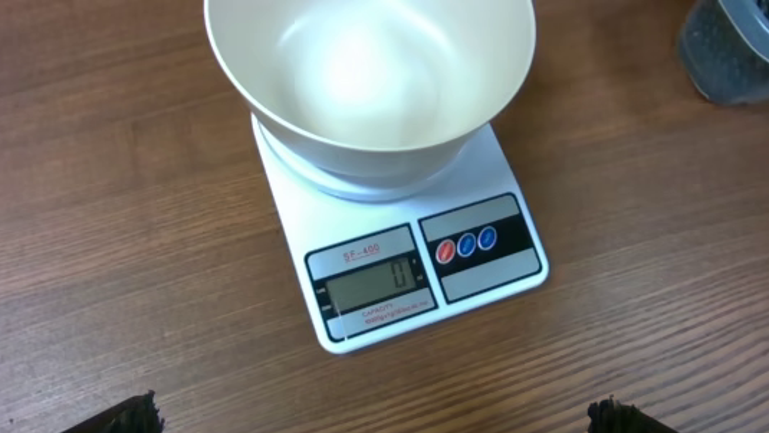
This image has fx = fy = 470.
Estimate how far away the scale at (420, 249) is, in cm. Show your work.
Real size ≈ 14.9 cm
Edge pixels: (287, 239), (507, 166)
Apparent size = √((507 - 287)² + (239 - 166)²) = 232 px
Distance = focal length × real size / apparent size = 470 × 14.9 / 232 = 30.2 cm
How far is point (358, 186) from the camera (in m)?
0.270
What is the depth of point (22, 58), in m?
0.319
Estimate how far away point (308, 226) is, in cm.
28.1
